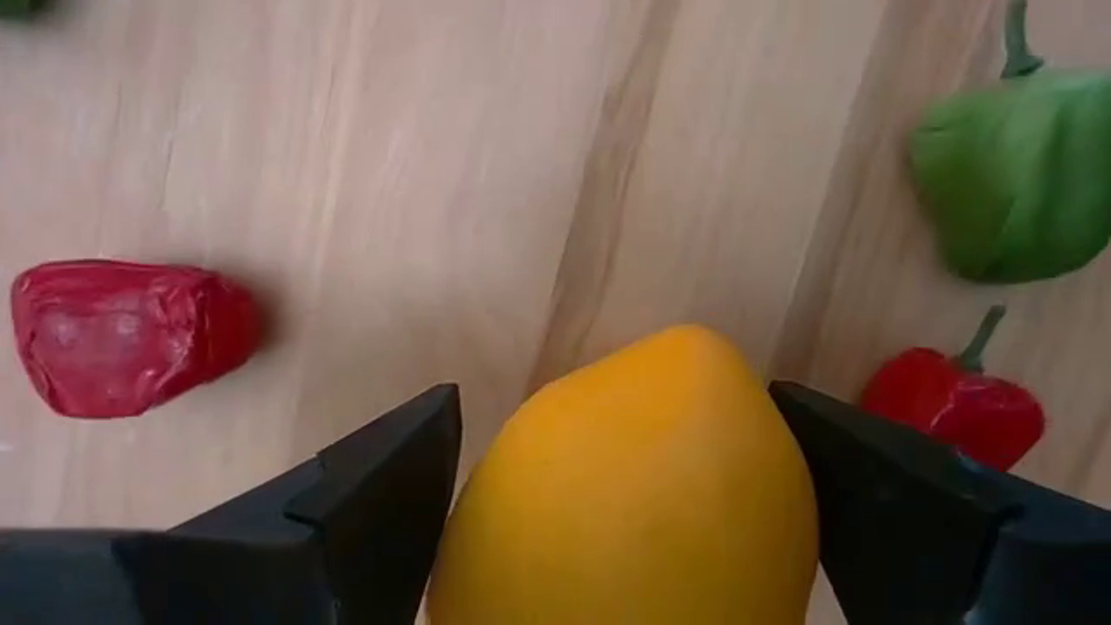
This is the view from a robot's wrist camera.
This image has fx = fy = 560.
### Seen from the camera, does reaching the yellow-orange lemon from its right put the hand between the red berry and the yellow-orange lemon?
no

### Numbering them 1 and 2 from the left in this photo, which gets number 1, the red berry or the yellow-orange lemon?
the red berry

